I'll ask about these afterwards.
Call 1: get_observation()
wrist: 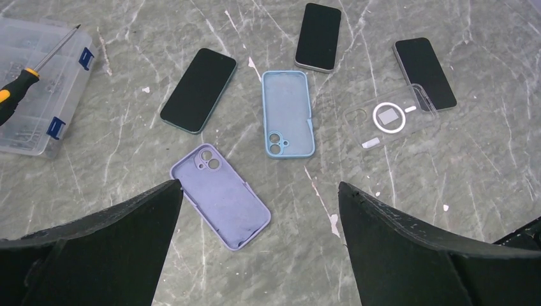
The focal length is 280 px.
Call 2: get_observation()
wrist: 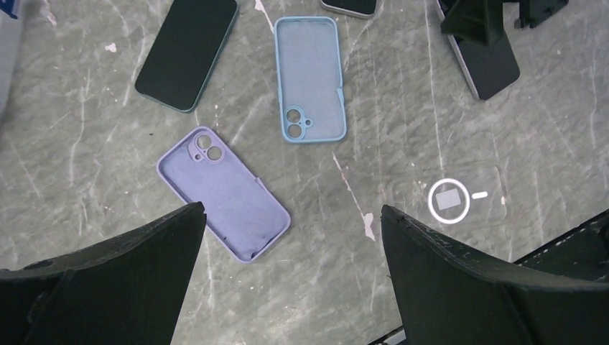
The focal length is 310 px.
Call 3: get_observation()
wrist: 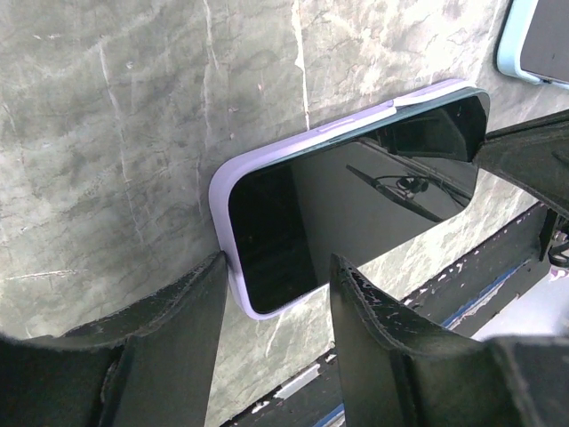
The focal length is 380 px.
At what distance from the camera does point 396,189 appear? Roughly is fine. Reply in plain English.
The camera is separated from point 396,189 by 19 cm.
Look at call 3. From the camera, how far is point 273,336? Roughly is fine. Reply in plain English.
Point 273,336 is at a depth of 20 cm.
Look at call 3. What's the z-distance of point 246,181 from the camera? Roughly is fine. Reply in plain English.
Looking through the camera, point 246,181 is about 14 cm away.
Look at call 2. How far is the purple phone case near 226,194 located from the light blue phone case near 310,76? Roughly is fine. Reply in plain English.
A straight line from the purple phone case near 226,194 to the light blue phone case near 310,76 would be 17 cm long.
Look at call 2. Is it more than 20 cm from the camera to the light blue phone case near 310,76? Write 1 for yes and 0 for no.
1
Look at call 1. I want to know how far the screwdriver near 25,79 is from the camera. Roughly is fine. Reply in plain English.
The screwdriver near 25,79 appears at a camera distance of 37 cm.
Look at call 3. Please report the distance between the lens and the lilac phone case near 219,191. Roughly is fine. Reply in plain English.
The estimated depth of the lilac phone case near 219,191 from the camera is 14 cm.
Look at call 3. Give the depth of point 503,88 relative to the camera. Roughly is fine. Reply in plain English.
Point 503,88 appears at a camera distance of 23 cm.
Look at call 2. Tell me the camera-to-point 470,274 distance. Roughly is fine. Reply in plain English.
Relative to the camera, point 470,274 sits at a depth of 7 cm.
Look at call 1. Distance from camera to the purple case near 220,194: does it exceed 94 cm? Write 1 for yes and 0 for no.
0
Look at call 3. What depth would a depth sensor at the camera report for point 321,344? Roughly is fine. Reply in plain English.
Point 321,344 lies at roughly 23 cm from the camera.
